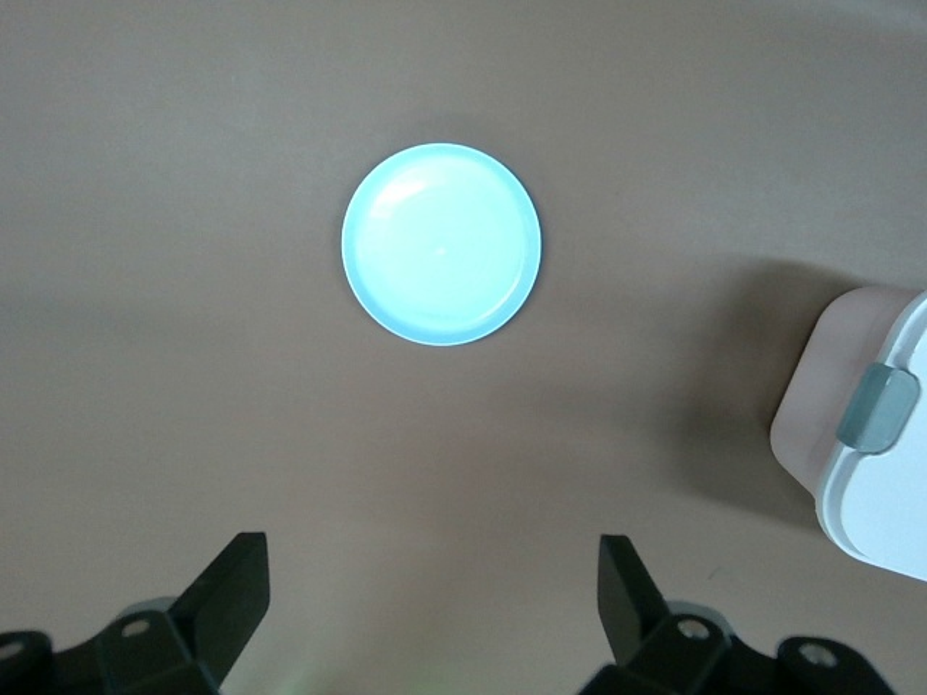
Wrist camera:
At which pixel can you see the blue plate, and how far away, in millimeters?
(439,242), 529 mm
